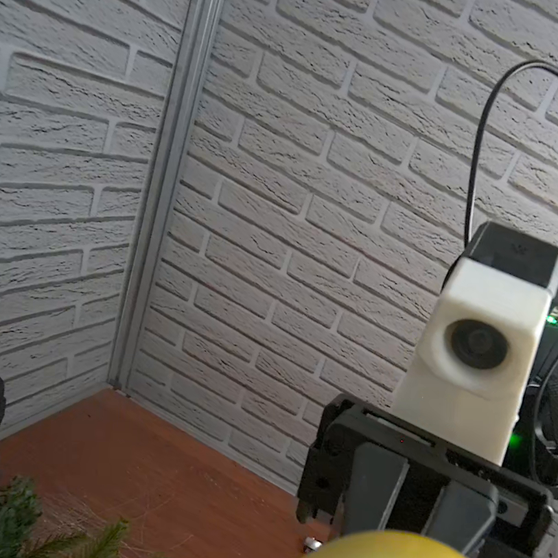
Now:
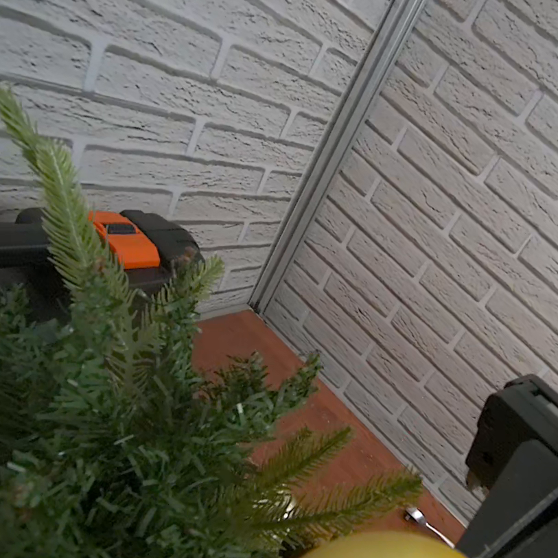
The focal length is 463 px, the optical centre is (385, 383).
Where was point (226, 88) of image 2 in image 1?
[7, 185]
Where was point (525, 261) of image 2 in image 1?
[360, 282]
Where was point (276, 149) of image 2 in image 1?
[89, 228]
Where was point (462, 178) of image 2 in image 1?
[284, 219]
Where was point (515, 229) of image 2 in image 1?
[345, 255]
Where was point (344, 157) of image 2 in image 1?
[169, 219]
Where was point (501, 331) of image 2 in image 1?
[357, 349]
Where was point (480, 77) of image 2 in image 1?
[277, 124]
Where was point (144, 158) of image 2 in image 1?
out of view
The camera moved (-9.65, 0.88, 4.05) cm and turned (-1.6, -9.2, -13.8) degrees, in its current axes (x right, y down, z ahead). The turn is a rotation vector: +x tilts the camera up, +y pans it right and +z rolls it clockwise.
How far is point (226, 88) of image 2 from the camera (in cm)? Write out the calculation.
In image 1: (7, 185)
Lens distortion: small, but non-square pixels can throw off triangulation
Estimated depth ≈ 55.7 cm
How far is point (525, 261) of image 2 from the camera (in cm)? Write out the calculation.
In image 1: (360, 282)
Lens distortion: small, but non-square pixels can throw off triangulation
Estimated depth ≈ 73.5 cm
